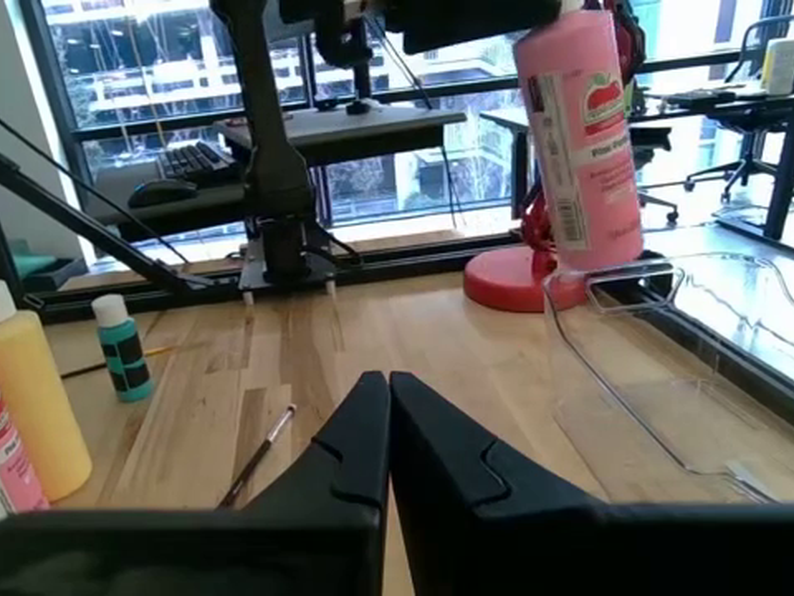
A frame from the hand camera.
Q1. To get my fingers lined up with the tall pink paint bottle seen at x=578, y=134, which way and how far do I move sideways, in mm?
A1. right 113 millimetres

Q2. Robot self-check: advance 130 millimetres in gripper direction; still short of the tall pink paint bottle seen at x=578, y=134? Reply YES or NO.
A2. YES

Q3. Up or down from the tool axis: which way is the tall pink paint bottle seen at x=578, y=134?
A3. up

